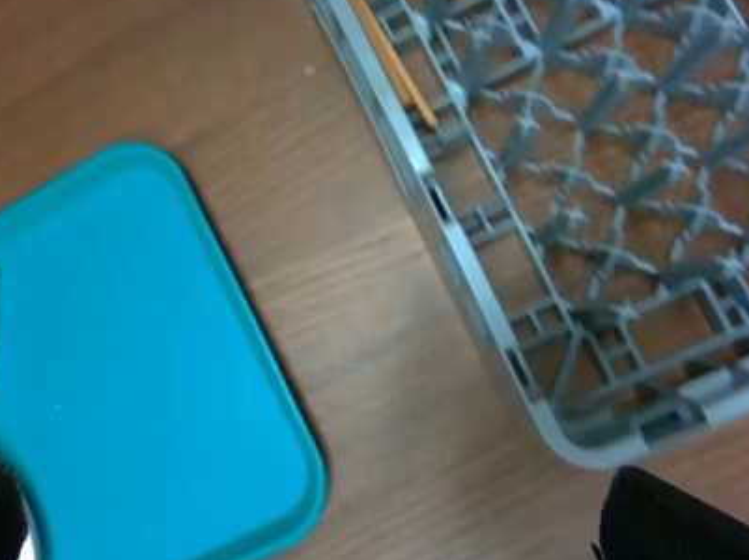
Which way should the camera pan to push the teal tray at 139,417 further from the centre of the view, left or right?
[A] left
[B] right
[B]
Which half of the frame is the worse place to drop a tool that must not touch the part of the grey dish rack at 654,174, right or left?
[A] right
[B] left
[A]
